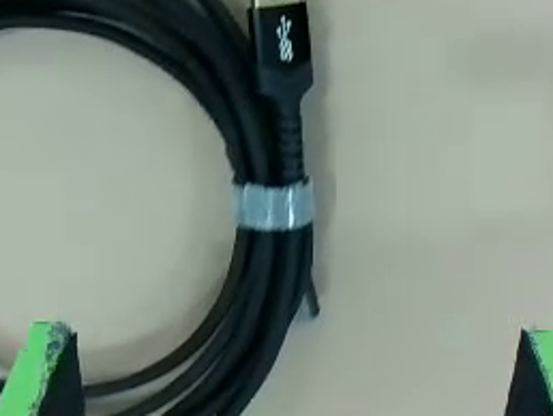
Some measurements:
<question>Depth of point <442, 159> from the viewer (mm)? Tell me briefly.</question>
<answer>211 millimeters from the camera.</answer>
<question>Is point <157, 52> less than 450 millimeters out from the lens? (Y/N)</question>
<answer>Y</answer>
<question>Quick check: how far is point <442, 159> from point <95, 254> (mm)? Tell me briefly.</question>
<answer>Close to 101 millimeters.</answer>
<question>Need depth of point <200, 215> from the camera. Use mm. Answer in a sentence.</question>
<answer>Point <200, 215> sits about 213 millimeters away.</answer>
